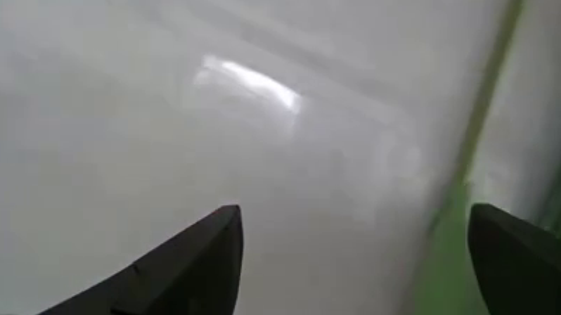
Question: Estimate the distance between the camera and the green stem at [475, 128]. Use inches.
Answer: 5.4 inches

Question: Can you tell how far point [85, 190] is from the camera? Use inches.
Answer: 5.7 inches

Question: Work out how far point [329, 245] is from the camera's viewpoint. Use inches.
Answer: 5.5 inches

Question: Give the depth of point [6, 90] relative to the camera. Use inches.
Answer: 5.9 inches

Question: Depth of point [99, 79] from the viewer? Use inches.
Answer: 5.8 inches

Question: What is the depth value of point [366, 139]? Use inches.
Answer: 5.5 inches

